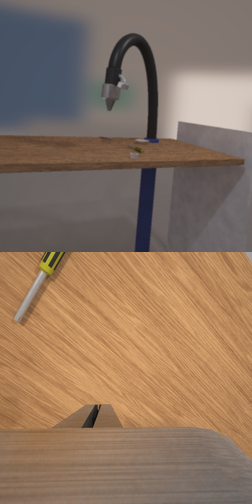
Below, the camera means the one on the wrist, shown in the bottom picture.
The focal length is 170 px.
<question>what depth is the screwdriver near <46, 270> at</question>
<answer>0.216 meters</answer>
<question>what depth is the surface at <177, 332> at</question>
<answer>0.273 meters</answer>
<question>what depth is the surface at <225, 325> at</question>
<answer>0.276 meters</answer>
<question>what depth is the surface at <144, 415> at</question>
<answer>0.325 meters</answer>
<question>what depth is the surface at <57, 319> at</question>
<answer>0.253 meters</answer>
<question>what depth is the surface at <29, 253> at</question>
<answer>0.221 meters</answer>
